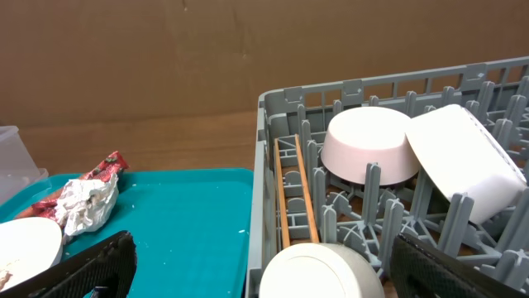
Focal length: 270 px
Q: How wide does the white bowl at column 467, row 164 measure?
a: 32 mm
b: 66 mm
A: b
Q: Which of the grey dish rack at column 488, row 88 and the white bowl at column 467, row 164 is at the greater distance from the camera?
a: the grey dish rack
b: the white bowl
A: a
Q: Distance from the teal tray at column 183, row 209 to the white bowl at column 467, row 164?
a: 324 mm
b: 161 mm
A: a
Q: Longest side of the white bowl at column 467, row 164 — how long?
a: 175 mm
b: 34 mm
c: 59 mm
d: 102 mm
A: d
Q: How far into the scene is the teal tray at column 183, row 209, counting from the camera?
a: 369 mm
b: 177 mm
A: a
